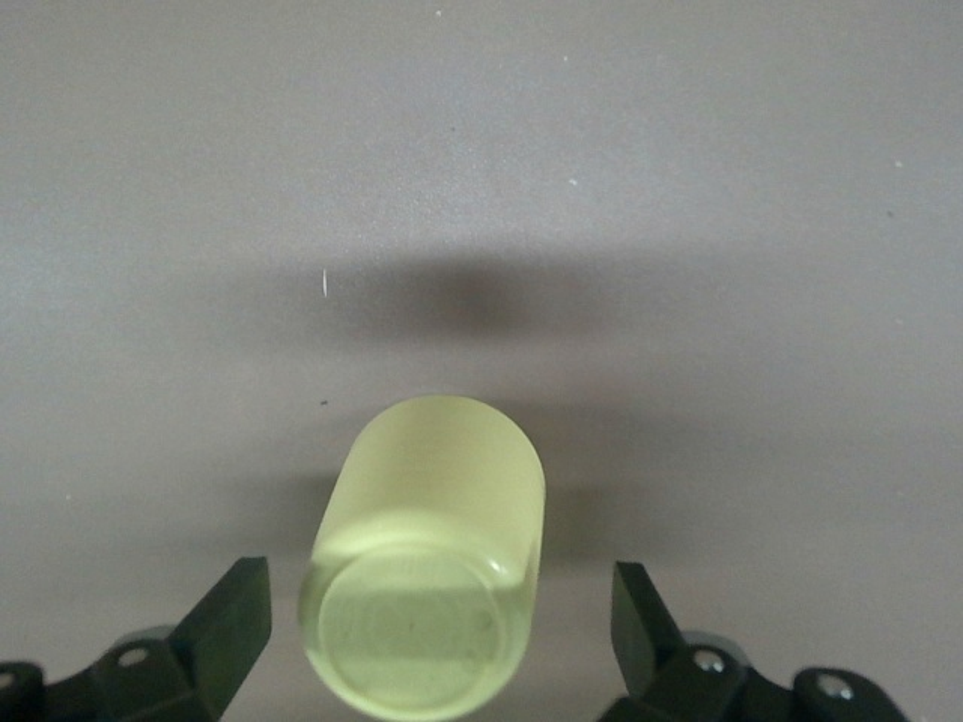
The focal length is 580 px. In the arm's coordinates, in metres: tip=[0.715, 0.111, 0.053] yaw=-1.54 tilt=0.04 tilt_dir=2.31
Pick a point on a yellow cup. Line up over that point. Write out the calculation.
Yellow cup: pixel (416, 609)
Going straight down, the gripper lands at: (446, 575)
Gap right in the image ≈ -0.005 m
Gap up in the image ≈ 0.007 m, after correcting for the viewing angle (in raw pixels, the point is below the landing spot)
Image right, in the arm's axes = (cos(yaw), sin(yaw)) = (cos(-1.54), sin(-1.54)) = (0.031, -1.000)
Image up, in the arm's axes = (-sin(yaw), cos(yaw)) = (1.000, 0.031)
Move = gap right × image right + gap up × image up = -0.005 × (0.031, -1.000) + 0.007 × (1.000, 0.031) = (0.007, 0.005) m
New position = tip + move = (0.715, 0.111) + (0.007, 0.005) = (0.722, 0.116) m
Distance to move = √(0.007² + 0.005²) = 0.009 m
Lined up before the move (within 0.02 m)? 0.009 < 0.02, so yes
